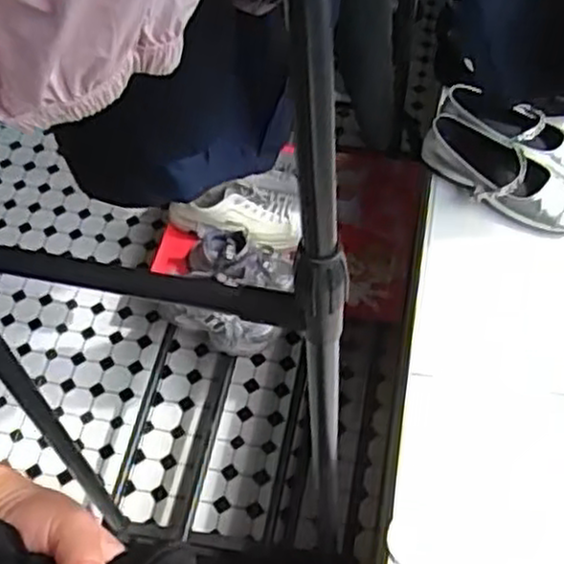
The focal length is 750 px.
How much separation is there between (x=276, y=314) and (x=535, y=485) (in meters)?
0.448

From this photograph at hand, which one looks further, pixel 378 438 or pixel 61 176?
pixel 61 176

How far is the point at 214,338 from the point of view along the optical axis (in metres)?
1.144

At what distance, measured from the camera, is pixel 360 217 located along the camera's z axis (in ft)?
4.300

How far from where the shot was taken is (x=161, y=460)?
117.8 centimetres

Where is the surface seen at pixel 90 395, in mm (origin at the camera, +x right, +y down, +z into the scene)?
(-317, 189, 1251)

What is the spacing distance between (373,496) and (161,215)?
657 millimetres

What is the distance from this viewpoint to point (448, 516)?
0.756 meters

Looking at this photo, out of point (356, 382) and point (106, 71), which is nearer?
point (106, 71)

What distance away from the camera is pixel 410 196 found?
123.4 centimetres

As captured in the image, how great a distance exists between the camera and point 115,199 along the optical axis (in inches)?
43.41

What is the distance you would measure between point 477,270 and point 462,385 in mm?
163

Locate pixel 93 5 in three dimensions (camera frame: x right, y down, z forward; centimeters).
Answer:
(-8.1, -12.0, 32.8)

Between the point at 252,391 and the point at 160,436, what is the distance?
16.4cm

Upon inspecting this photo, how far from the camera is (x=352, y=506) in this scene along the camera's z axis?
1.121 metres

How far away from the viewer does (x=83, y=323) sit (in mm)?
1328

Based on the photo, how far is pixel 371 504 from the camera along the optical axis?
3.682ft

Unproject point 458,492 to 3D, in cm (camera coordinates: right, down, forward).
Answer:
(18.4, 22.0, 77.0)

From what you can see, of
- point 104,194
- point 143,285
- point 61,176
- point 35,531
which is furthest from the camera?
point 61,176

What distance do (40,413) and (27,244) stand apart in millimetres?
813

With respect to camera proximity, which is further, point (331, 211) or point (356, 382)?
point (356, 382)

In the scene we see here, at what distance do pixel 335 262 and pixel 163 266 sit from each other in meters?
0.900

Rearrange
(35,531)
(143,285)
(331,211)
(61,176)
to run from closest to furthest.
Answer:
(35,531) < (331,211) < (143,285) < (61,176)
